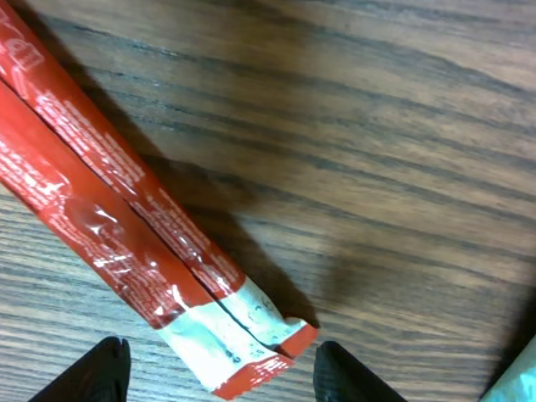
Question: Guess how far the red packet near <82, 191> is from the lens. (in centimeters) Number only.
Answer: 8.4

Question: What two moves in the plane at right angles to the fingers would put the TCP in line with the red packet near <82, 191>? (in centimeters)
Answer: 3.0 left and 4.1 up

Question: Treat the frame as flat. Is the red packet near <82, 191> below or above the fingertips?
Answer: above

